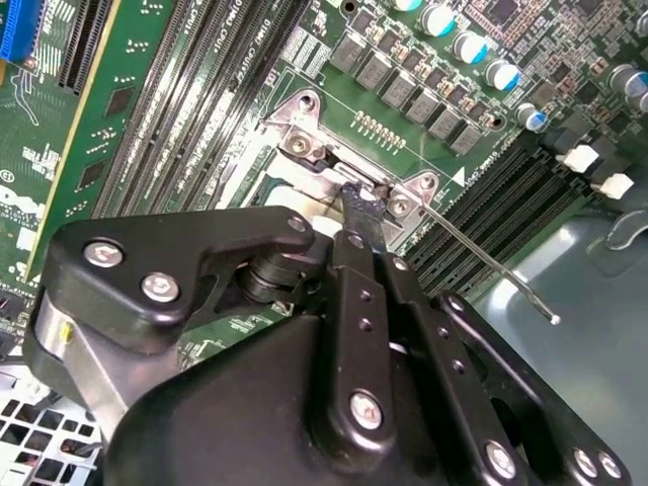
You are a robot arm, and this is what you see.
Please tell me the depth of the point at (300, 370) as seen from the camera. Report lengths in mm.
Answer:
The range from the camera to the point at (300, 370) is 73 mm.
what is distance of the point at (178, 144) to the camera
Report lengths in mm.
Answer:
Relative to the camera, the point at (178, 144) sits at a depth of 145 mm.
From where this photo was taken, how far away is the point at (532, 24), in mm?
Answer:
The camera sees the point at (532, 24) at a depth of 126 mm.
